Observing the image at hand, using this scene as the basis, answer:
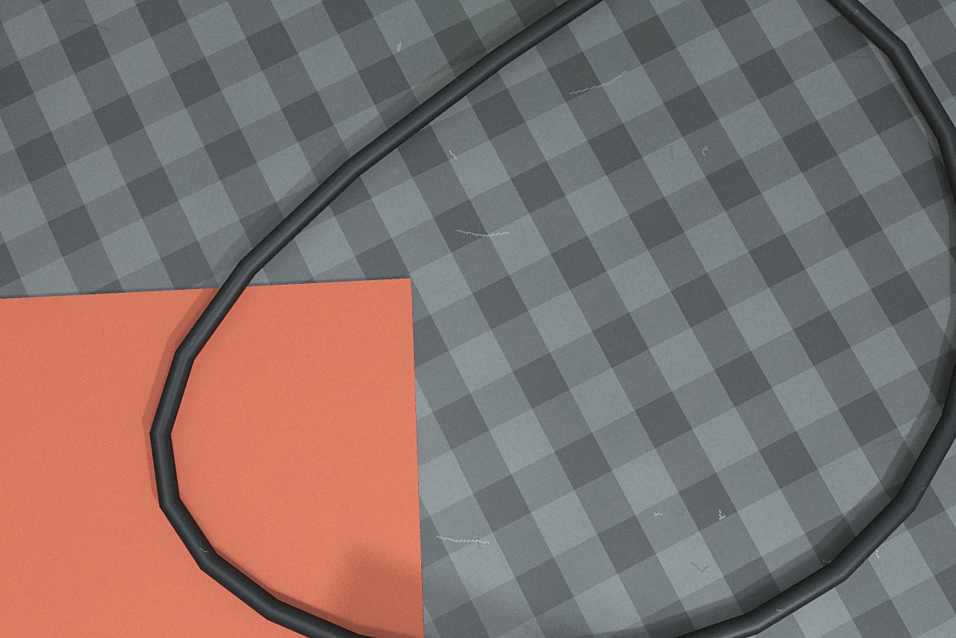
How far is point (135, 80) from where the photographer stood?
0.263 m

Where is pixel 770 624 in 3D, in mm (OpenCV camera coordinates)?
(63, 66, 231)

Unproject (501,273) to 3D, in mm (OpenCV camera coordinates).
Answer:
(6, -11, 252)

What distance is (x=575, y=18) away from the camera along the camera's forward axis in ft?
0.850

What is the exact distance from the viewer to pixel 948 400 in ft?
0.786

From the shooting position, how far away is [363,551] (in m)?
0.240

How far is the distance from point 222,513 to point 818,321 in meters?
0.143

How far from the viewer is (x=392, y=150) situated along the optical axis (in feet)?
0.834

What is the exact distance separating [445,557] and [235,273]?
8.1 centimetres

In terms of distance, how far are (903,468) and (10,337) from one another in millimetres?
207

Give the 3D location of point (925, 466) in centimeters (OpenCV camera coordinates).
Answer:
(9.8, 3.2, 23.6)

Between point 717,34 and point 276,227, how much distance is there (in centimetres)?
11.6

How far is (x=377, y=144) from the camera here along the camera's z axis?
0.252 metres

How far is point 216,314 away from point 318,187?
38 mm

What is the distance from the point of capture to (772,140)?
25.6cm

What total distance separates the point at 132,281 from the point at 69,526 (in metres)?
0.058

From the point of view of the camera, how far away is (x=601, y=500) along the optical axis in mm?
242

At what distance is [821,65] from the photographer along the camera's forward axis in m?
0.259
